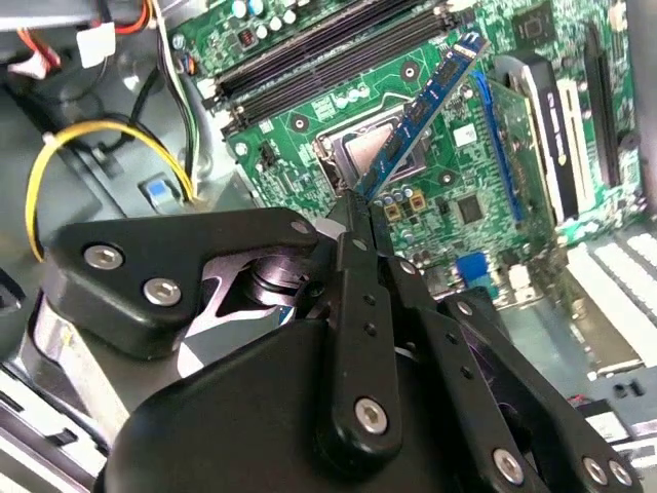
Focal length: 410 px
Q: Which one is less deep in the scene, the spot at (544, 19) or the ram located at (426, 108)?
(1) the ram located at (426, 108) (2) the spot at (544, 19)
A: (1) the ram located at (426, 108)
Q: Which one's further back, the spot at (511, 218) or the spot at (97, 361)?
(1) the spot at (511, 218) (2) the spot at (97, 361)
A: (1) the spot at (511, 218)
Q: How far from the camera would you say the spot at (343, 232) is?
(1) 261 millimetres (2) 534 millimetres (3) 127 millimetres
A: (3) 127 millimetres
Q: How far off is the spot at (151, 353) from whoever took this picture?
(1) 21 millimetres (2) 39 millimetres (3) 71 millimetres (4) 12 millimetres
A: (3) 71 millimetres
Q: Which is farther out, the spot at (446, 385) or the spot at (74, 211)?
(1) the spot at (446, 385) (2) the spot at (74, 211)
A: (2) the spot at (74, 211)
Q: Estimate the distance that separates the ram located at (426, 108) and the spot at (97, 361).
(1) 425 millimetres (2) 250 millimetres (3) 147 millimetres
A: (3) 147 millimetres
